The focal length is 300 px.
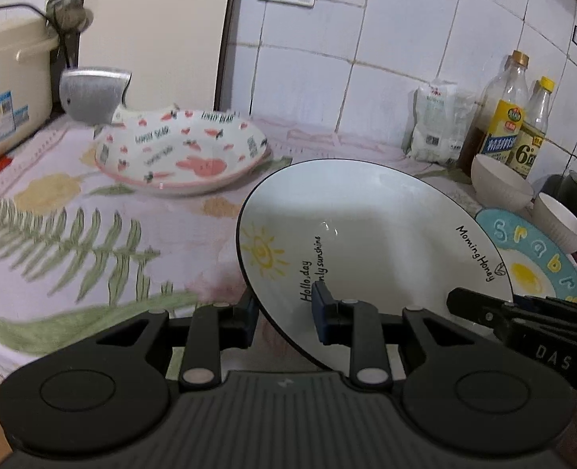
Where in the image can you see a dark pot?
[574,190]

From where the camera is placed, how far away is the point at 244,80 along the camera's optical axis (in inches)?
17.05

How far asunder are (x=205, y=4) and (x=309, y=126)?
0.27m

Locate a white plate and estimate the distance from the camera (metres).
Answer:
[360, 233], 0.230 metres

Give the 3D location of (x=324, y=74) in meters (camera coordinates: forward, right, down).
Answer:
(0.424, 0.058, -0.256)

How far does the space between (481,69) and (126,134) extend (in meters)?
0.58

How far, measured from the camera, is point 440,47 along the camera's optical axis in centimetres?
37.2

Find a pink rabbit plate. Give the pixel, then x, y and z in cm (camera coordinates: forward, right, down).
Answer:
[180, 155], at (33.1, -12.9, -9.4)

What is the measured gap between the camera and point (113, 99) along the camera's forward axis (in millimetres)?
377

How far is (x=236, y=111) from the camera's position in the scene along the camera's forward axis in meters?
0.47

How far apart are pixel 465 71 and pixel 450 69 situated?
0.03m

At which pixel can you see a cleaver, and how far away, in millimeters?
(93, 94), 368 millimeters

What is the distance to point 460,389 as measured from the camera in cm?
5.2

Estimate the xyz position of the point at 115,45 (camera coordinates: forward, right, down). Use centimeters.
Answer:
(34.0, -27.5, -29.8)

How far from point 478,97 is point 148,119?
55.3 cm

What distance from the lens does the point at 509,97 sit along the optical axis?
0.36 m

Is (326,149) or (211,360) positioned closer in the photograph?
(211,360)

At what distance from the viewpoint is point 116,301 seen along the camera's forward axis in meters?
0.18

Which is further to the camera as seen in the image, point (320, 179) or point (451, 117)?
point (451, 117)

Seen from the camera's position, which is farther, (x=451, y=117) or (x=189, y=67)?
(x=451, y=117)

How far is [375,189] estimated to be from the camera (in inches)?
9.80
